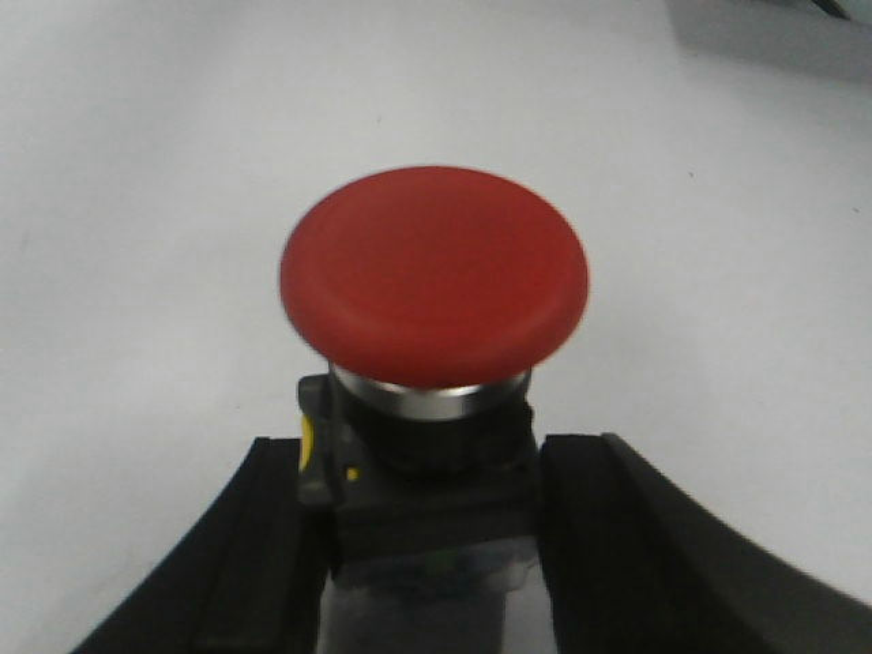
the red push button at (431, 275) how wide
(in m) A rough figure will do. Return JSON.
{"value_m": 0.04}

From where this photo was taken, how far away is the red push button at (431, 275)? (in m) A rough figure will do. Return JSON.
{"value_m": 0.08}

